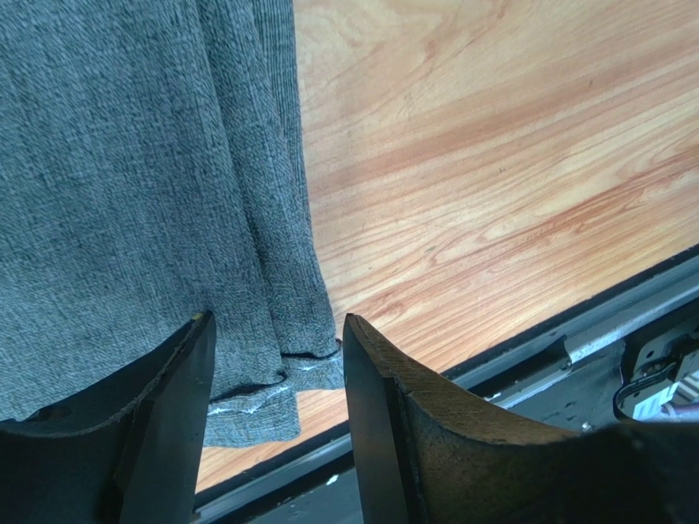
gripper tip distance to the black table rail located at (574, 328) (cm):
21.4
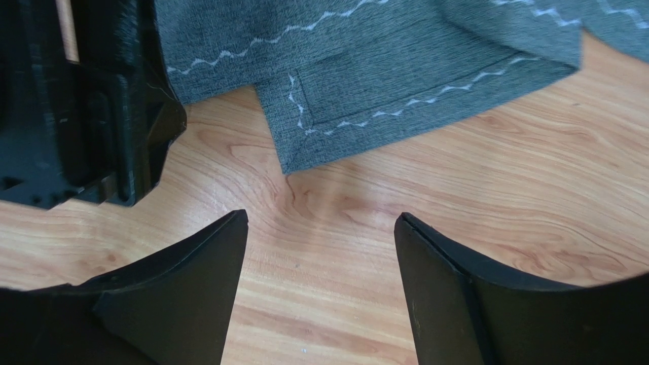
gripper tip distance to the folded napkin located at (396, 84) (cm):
10.7
